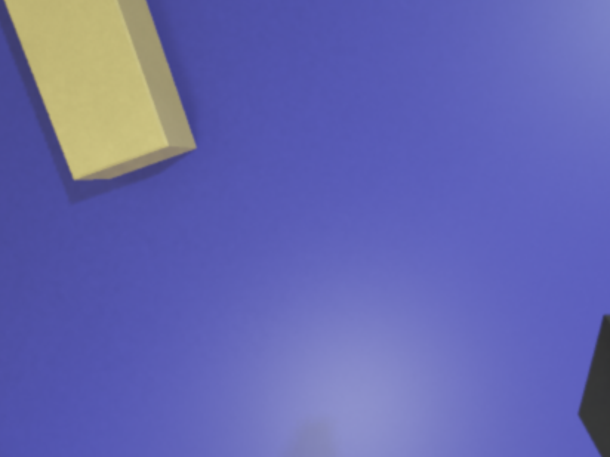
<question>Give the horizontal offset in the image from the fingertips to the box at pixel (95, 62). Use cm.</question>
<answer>7.6cm to the left, more or less.</answer>
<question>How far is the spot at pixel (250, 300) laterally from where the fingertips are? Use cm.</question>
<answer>Something like 2.7cm to the left.</answer>
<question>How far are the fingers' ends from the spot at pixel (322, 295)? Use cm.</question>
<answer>15.1cm, roughly.</answer>
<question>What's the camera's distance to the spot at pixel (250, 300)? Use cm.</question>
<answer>Its depth is about 24.9cm.</answer>
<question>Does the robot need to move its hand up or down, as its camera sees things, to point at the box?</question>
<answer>Should be up.</answer>
